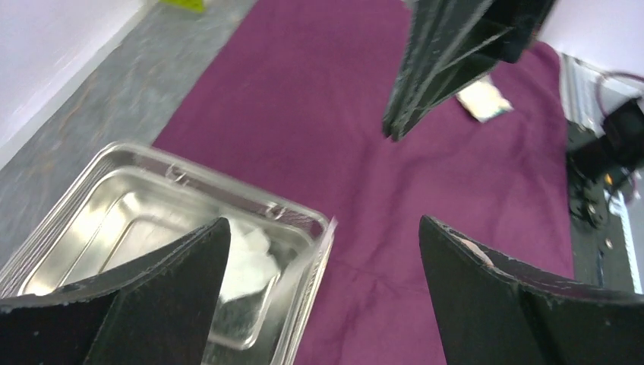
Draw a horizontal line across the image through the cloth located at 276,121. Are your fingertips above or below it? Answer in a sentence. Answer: The fingertips appear below the cloth located at 276,121 in the image.
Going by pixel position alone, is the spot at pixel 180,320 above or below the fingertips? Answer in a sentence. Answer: The spot at pixel 180,320 appears below the fingertips in the image.
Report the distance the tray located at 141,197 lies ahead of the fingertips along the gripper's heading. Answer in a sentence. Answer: In the gripper's forward direction, the gap from the tips to the tray measures 14.4 centimetres.
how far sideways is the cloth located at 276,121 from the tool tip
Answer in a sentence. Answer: The lateral shift required before the jaws line up with the cloth located at 276,121 is 6.9 centimetres left.
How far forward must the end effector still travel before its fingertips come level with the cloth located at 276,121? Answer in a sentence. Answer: To be level with the cloth located at 276,121, the gripper must still advance 28.5 centimetres.
